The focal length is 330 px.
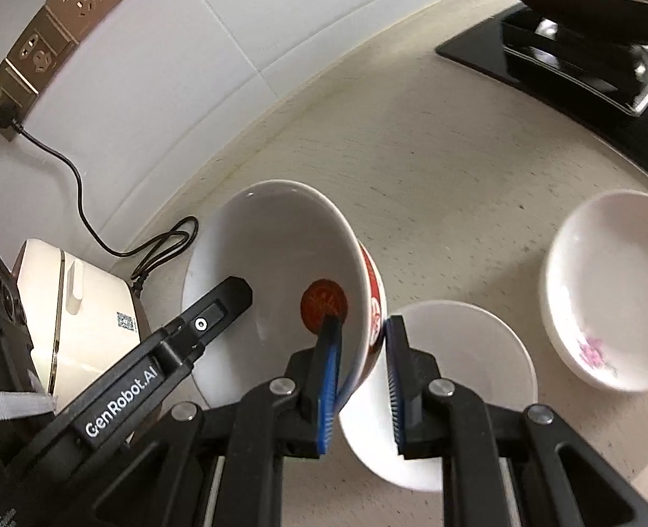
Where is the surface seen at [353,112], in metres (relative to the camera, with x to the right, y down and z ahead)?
(0.036, -0.202, 0.403)

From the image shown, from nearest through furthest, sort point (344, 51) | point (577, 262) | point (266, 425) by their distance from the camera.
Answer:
point (266, 425), point (577, 262), point (344, 51)

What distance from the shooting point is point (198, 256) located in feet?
0.505

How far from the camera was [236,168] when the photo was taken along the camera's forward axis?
0.462 m

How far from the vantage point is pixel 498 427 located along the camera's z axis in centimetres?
6.7

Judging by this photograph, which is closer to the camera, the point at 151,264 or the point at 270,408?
the point at 270,408

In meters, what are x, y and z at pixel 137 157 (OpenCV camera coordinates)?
(-0.266, -0.143, 0.386)

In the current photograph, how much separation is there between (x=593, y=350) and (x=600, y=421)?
5.9 cm

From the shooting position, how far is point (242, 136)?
0.435m

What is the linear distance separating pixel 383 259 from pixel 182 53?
354 mm

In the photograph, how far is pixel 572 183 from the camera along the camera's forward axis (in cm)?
22.8

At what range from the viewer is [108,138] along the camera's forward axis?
1.139ft

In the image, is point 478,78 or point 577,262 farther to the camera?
point 478,78

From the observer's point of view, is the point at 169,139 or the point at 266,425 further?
the point at 169,139

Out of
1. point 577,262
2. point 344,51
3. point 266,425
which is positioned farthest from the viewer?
point 344,51

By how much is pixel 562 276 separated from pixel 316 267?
0.160 m

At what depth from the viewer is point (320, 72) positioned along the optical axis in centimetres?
41.8

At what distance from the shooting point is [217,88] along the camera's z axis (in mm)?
377

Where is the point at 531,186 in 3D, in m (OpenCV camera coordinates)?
(0.188, -0.070, 0.249)

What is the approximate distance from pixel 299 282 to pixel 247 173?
337 millimetres

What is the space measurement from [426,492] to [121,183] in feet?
1.670

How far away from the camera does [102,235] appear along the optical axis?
42.9 cm

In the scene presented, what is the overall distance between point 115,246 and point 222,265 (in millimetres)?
411
